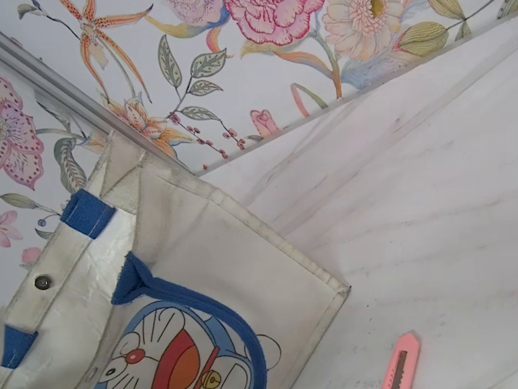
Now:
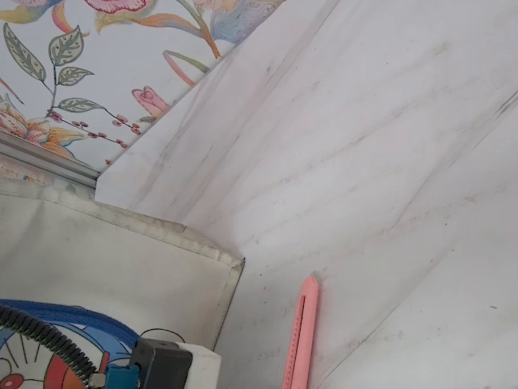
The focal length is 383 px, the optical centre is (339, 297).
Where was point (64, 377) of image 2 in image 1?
[177, 362]
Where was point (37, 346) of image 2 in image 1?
[165, 328]
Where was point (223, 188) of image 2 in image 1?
[334, 217]
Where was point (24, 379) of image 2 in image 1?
[145, 355]
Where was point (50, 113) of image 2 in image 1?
[171, 115]
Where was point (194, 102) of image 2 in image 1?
[310, 133]
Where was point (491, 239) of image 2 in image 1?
out of view
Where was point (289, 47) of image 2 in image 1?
[424, 105]
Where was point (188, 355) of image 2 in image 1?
moved
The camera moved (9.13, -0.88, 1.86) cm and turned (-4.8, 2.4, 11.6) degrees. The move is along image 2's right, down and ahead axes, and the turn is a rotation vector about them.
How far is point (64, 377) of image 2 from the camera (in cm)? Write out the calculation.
In image 1: (177, 362)
Lens distortion: small
Without the rotation = (177, 362) rotated by (4.8, -2.4, -11.6) degrees = (174, 363)
Parallax in x = 174 − 64 = 110 px
Pixels from centre = 174 − 339 = -165 px
Depth = (focal length × move right − pixels from centre × move ahead) ÷ parallax = (383 × 9.13 − (-165) × 1.86) ÷ 110 = (3496.79 − (-306.9)) ÷ 110 = 3803.69 ÷ 110 = 34.6 cm
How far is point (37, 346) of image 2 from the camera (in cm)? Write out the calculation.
In image 1: (165, 328)
Lens distortion: small
Without the rotation = (165, 328) rotated by (4.8, -2.4, -11.6) degrees = (153, 333)
Parallax in x = 153 − 37 = 116 px
Pixels from centre = 153 − 339 = -186 px
Depth = (focal length × move right − pixels from centre × move ahead) ÷ parallax = (383 × 9.13 − (-186) × 1.86) ÷ 116 = (3496.79 − (-345.96)) ÷ 116 = 3842.75 ÷ 116 = 33.1 cm
